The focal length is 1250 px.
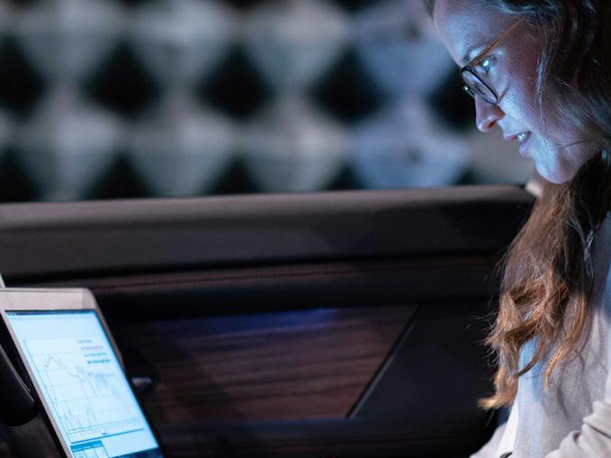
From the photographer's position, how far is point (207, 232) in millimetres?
2013

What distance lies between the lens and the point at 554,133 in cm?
134

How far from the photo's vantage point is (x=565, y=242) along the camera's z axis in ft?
4.51

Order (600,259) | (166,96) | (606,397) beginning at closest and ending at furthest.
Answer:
(606,397) < (600,259) < (166,96)

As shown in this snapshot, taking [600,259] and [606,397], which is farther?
[600,259]

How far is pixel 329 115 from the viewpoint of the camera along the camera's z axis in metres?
2.40

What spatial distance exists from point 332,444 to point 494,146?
0.74 meters

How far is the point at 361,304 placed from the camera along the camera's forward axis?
2.02 meters

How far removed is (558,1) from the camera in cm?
127

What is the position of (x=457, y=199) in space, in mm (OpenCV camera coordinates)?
(251, -49, 2116)

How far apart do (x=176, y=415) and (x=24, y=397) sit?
0.72 m

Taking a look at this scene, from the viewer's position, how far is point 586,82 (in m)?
1.28

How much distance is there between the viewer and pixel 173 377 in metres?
1.96

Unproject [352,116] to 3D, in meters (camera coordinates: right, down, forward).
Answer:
(0.09, -0.21, 2.41)

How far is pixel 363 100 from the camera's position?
242 centimetres

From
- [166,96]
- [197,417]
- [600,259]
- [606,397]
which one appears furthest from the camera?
[166,96]

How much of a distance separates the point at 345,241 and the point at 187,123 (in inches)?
18.8

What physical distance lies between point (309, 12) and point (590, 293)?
1252mm

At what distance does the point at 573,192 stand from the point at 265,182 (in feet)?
3.27

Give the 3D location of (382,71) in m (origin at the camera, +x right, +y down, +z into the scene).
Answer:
(0.15, -0.30, 2.44)

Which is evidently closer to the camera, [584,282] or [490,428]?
[584,282]

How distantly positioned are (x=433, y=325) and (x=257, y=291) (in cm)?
29
